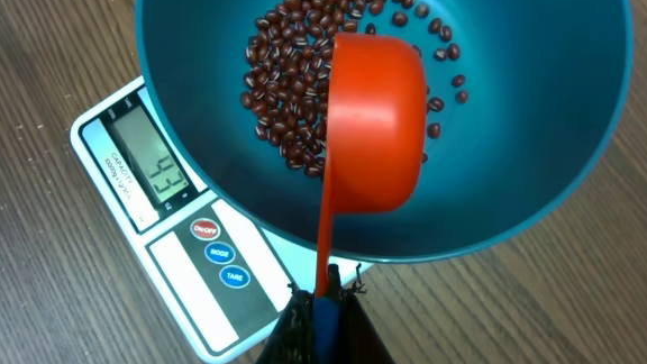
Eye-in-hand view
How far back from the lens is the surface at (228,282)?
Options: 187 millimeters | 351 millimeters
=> 187 millimeters
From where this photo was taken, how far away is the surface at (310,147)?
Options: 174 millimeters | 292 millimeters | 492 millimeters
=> 174 millimeters
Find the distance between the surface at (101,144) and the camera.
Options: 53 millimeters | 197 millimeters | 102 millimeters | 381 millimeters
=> 197 millimeters
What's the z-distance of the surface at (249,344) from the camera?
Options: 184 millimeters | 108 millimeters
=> 184 millimeters
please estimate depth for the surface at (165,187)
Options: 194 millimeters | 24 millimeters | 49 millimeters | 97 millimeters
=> 194 millimeters
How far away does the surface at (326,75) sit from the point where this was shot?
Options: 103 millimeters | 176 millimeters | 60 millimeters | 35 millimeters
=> 176 millimeters
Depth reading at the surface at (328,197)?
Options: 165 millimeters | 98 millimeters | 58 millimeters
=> 98 millimeters
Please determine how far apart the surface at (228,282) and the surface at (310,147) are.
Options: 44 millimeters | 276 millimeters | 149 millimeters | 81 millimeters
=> 81 millimeters
